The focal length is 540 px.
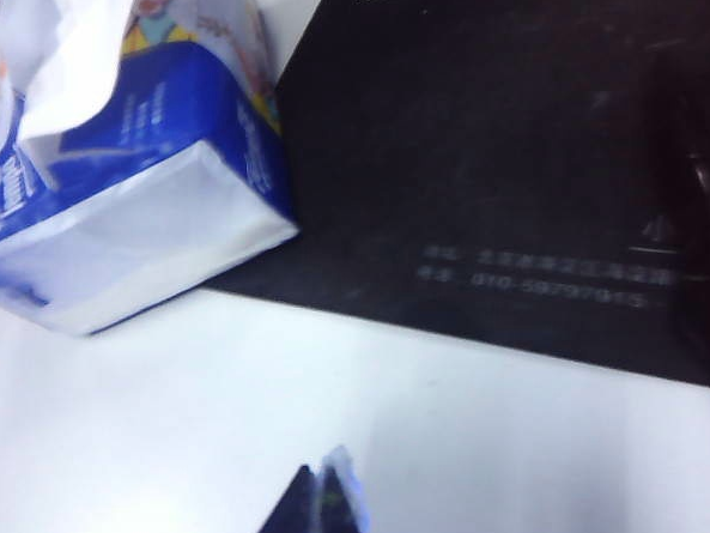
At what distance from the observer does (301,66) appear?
248 mm

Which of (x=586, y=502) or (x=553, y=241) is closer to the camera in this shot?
(x=586, y=502)

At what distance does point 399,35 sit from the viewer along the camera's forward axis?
0.23 meters

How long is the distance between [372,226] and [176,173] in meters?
0.07

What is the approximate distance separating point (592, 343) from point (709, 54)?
0.333 ft

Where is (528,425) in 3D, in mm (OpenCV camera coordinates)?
(45, 41, 140)

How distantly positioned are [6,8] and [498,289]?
21.6cm

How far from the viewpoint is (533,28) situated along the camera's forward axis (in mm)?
203

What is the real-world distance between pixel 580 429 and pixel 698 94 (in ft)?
0.35

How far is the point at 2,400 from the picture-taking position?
22.1cm

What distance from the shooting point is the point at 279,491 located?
15.9 centimetres

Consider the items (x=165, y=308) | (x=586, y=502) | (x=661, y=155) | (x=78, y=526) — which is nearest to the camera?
(x=586, y=502)

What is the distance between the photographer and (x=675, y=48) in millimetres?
173

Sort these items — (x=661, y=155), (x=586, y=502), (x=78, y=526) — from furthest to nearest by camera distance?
(x=78, y=526)
(x=661, y=155)
(x=586, y=502)

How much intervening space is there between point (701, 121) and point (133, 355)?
0.669 ft

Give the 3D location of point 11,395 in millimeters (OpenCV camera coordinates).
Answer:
(-136, 51, 221)

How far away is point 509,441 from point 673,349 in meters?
0.05

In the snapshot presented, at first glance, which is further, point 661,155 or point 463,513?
point 661,155

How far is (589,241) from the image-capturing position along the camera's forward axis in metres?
0.15

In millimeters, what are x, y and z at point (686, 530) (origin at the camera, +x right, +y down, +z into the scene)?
(72, 57, 117)

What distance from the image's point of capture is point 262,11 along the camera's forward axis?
0.29 metres

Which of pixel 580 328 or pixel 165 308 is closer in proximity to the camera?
pixel 580 328

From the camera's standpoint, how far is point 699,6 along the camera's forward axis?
17.7 centimetres
